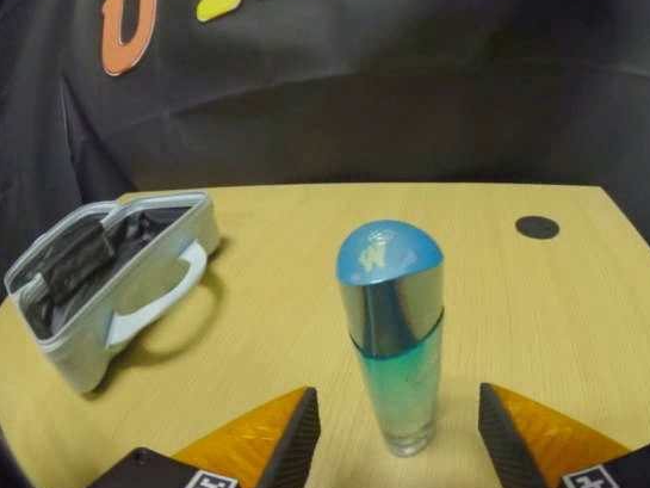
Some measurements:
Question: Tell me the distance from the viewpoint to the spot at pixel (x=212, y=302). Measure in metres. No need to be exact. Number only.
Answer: 0.37

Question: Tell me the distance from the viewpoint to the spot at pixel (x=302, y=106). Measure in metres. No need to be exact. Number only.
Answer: 0.57

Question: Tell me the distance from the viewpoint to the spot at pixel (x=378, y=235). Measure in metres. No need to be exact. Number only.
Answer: 0.11

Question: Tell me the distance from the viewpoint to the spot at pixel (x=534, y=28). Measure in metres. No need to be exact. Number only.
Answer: 0.36

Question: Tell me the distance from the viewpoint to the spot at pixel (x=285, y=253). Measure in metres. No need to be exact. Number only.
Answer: 0.43

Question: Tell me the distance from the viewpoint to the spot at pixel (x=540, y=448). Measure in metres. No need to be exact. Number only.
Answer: 0.08

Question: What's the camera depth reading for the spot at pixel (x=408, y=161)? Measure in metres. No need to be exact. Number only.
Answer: 0.56

